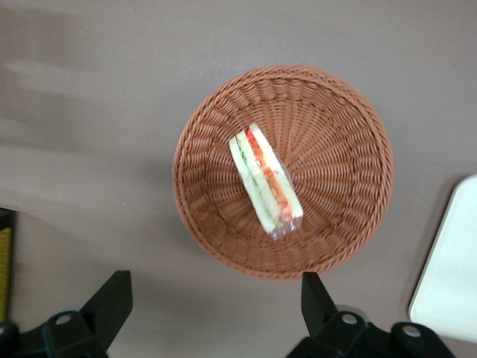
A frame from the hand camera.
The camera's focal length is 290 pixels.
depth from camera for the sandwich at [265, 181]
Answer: 346 mm
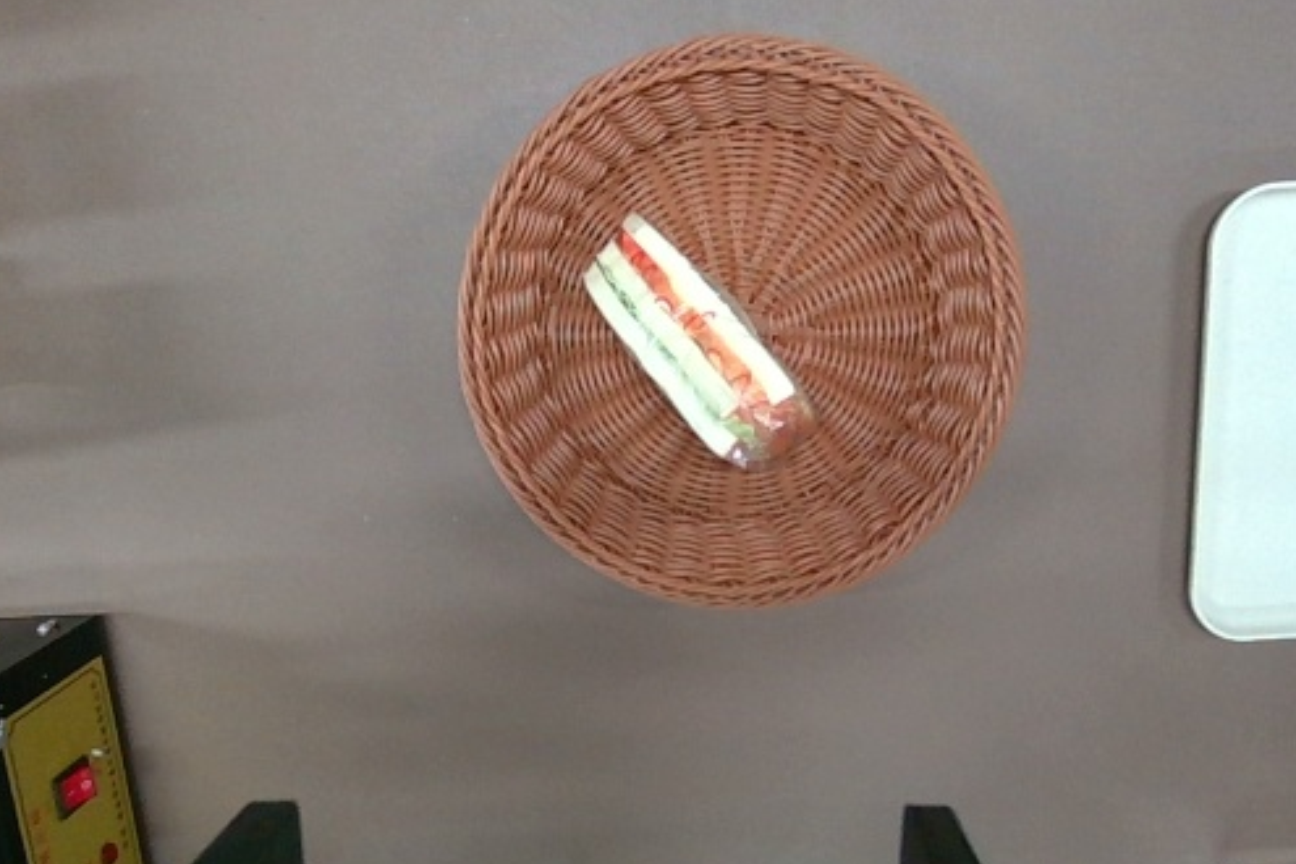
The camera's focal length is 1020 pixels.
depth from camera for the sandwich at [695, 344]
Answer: 486 mm
